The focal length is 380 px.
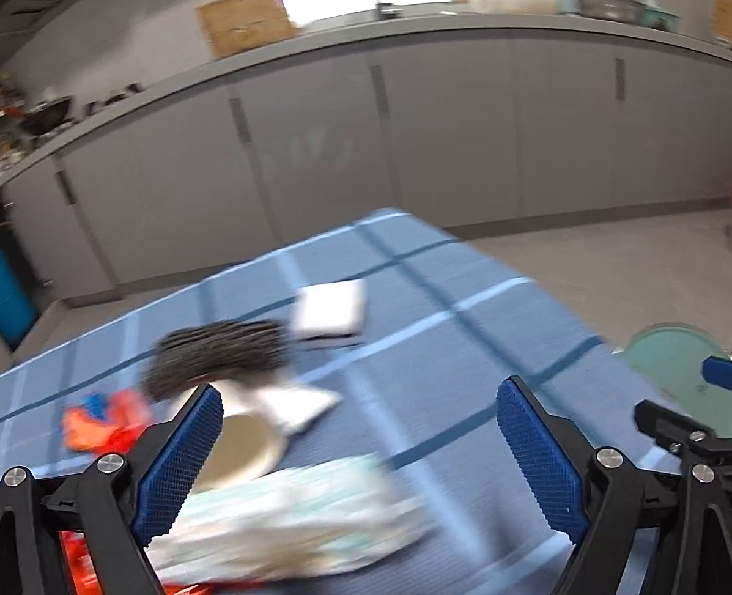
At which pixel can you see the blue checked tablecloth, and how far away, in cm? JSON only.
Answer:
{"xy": [452, 308], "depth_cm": 33.9}

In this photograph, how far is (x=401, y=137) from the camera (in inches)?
42.52

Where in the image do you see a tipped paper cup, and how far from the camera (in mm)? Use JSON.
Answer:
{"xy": [238, 447], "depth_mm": 229}

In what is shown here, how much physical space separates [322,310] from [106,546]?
28.5 centimetres

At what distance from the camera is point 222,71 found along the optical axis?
36.32 inches

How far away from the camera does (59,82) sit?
4.190 feet

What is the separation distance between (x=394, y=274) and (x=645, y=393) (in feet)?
0.89

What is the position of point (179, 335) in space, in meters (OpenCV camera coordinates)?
(-0.152, 0.032, 0.282)

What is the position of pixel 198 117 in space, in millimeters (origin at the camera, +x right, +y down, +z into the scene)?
(-529, -565, 1014)

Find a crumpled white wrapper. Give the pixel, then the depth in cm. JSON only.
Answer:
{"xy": [299, 523], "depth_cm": 14.3}

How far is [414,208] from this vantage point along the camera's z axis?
1233 mm

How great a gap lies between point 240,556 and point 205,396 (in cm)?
9.9

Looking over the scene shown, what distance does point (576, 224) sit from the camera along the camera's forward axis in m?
1.27

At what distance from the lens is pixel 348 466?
18.1 centimetres

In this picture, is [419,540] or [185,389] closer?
[419,540]

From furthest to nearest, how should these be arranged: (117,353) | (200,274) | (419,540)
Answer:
(200,274) → (117,353) → (419,540)

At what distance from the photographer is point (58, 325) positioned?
1431 millimetres

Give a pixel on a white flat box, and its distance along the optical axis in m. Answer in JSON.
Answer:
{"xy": [330, 305], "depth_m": 0.329}

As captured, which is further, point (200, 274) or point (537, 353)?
point (200, 274)

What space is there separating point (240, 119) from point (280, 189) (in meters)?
0.27

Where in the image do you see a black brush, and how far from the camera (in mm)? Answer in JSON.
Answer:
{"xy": [220, 352], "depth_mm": 235}

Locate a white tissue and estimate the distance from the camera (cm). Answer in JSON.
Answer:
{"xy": [299, 407], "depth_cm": 26.3}

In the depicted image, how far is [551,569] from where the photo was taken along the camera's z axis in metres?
0.15
